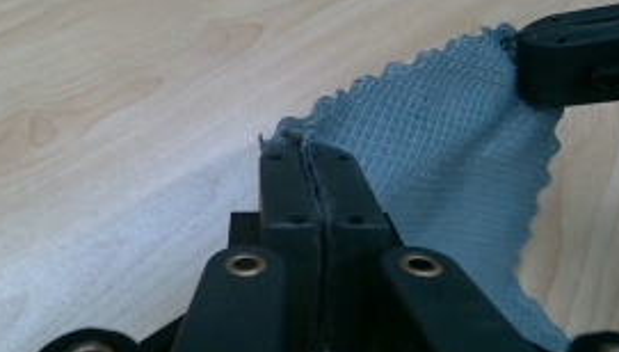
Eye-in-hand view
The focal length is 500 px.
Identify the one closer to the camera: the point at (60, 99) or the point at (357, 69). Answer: The point at (60, 99)
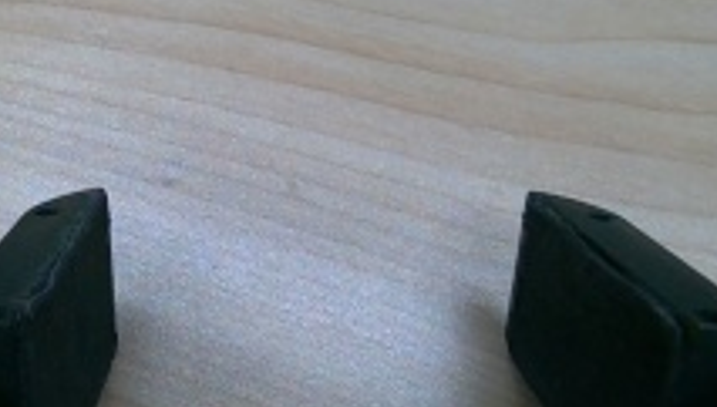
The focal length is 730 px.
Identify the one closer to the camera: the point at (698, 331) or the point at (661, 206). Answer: The point at (698, 331)
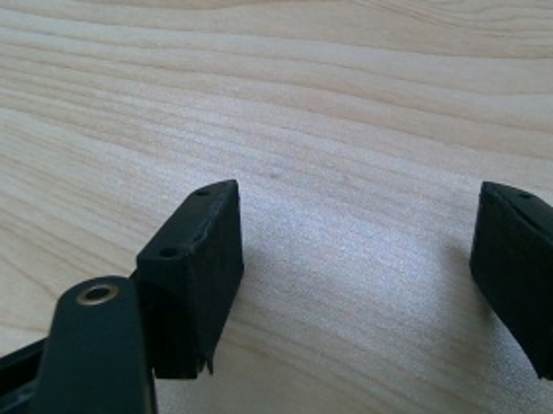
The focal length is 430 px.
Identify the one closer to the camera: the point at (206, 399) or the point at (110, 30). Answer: The point at (206, 399)
